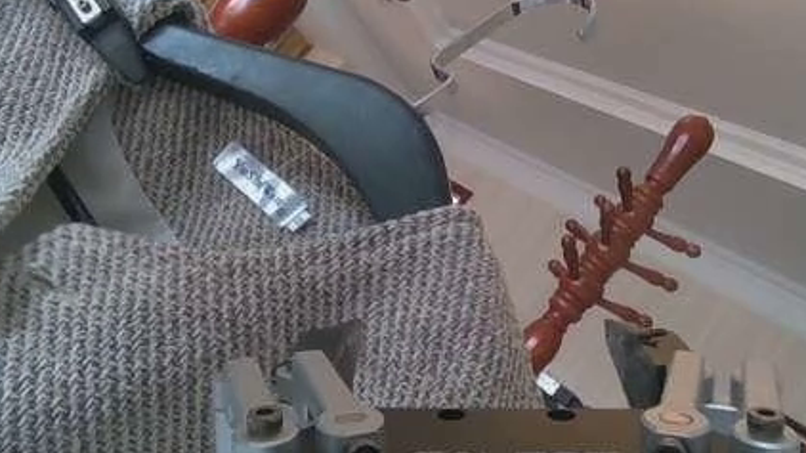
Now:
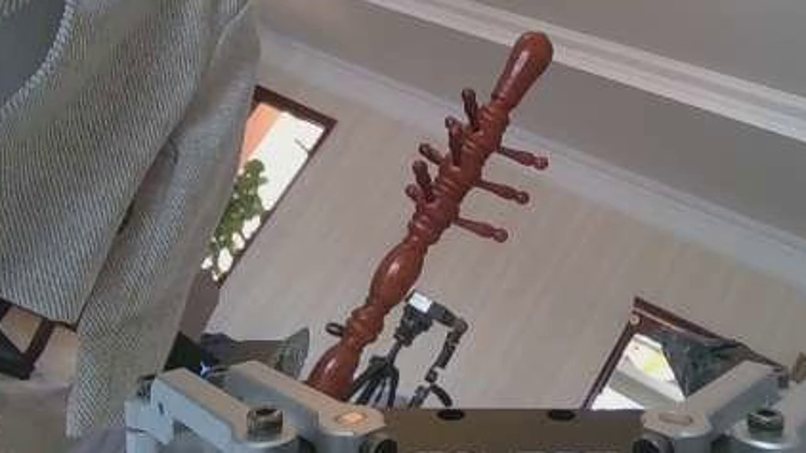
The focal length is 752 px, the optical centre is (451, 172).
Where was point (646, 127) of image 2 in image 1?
[800, 227]
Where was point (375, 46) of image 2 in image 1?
[519, 123]
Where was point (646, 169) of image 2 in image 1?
[796, 272]
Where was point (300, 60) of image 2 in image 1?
[444, 131]
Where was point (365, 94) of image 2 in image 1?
[505, 169]
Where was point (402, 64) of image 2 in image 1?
[544, 142]
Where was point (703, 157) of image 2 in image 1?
out of view
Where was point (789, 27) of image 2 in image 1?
out of view
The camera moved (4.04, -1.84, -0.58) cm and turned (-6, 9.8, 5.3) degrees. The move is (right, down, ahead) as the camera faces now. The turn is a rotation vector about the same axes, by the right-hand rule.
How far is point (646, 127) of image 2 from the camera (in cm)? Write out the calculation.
Same point in image 1: (800, 227)
Lens distortion: small
With the camera's turn undone = (800, 227) rotated by (6, -9.8, -5.3) degrees = (654, 122)
Shift in x = 654 - 646 = 8 px, too small to triangulate
Depth: about 342.7 cm
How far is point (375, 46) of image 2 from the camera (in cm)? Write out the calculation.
Same point in image 1: (519, 123)
Lens distortion: small
With the camera's turn undone = (519, 123) rotated by (6, -9.8, -5.3) degrees = (382, 43)
Shift in x = 382 - 375 = 7 px, too small to triangulate
Depth: about 454.6 cm
